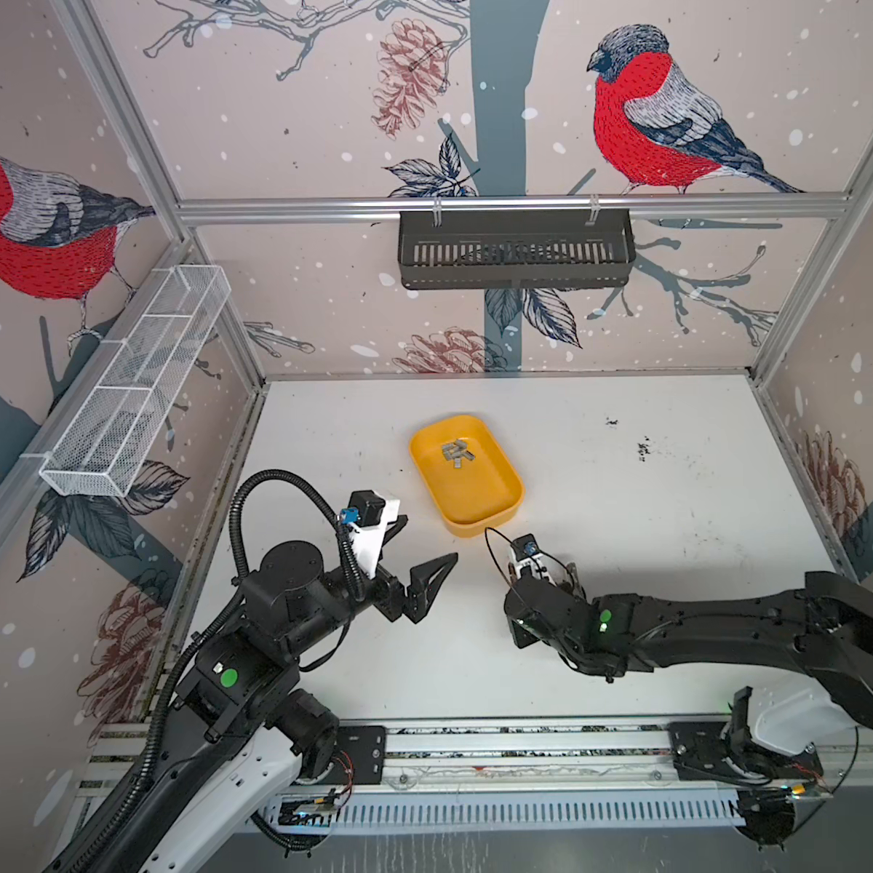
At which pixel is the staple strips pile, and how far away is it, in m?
(457, 449), 1.094 m
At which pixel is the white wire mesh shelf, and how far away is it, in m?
(100, 451), 0.711 m
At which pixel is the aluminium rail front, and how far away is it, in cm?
(602, 758), 75.9 cm
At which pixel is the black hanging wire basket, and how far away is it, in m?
(595, 248), 0.952 m
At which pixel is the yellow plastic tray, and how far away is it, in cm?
(476, 491), 103.5 cm
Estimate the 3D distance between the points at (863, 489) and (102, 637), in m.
1.266
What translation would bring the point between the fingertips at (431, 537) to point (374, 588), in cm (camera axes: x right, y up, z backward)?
-5.5, -3.6, 8.6
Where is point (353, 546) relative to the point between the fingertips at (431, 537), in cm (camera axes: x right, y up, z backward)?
-7.3, 1.4, 10.3
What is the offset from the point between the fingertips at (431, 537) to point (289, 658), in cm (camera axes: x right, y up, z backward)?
-12.1, -8.0, 16.1
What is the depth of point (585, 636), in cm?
63.2
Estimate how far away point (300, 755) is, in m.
0.634
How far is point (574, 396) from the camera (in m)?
1.218
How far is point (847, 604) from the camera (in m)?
0.457
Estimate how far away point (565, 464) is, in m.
1.074
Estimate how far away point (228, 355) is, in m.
1.184
